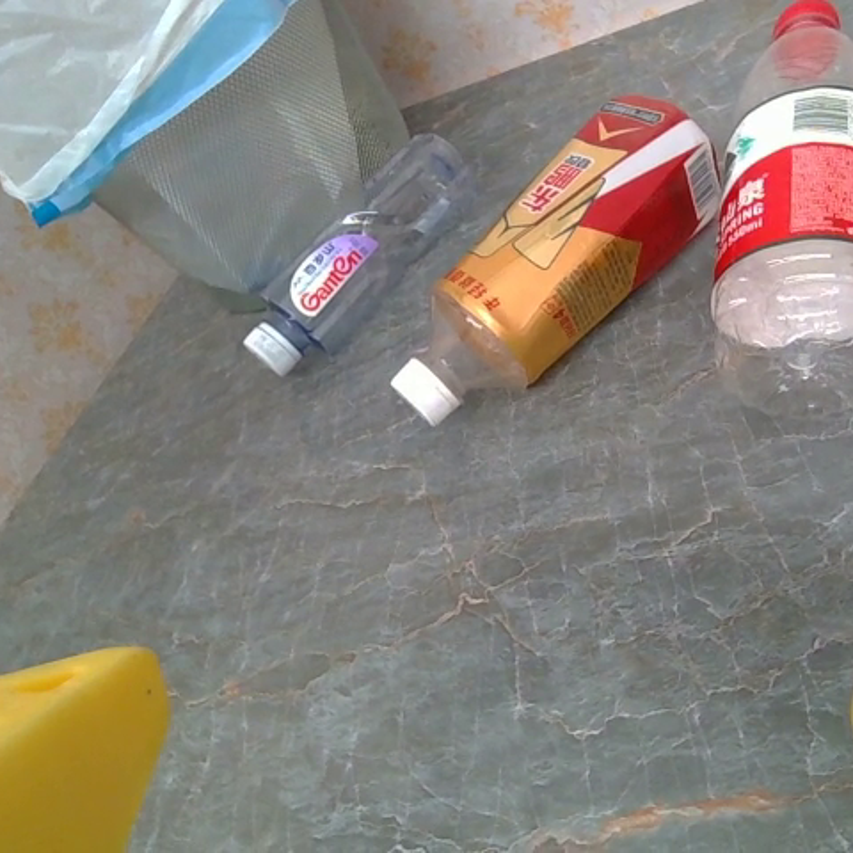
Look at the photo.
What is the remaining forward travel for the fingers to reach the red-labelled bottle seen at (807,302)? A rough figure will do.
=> 15 cm.
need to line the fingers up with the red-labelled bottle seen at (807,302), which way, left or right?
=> Right.
